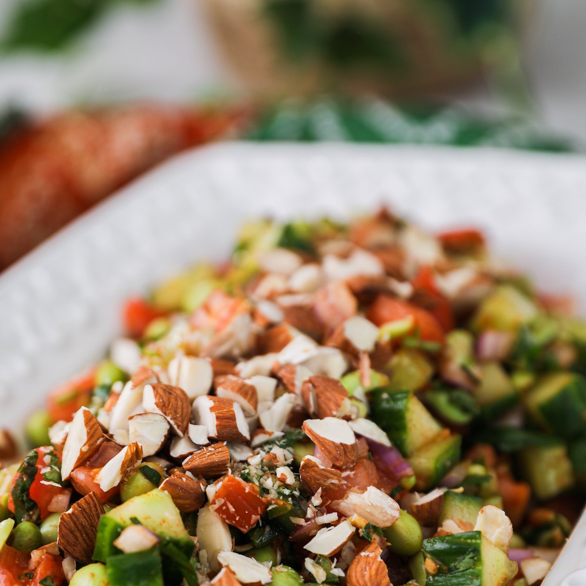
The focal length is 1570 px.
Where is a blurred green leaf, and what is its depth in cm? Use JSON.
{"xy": [50, 17], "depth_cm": 58.0}
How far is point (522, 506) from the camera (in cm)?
34.2
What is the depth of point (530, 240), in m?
0.415
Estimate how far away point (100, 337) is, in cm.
39.6
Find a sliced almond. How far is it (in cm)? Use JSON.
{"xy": [80, 527], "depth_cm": 29.6}
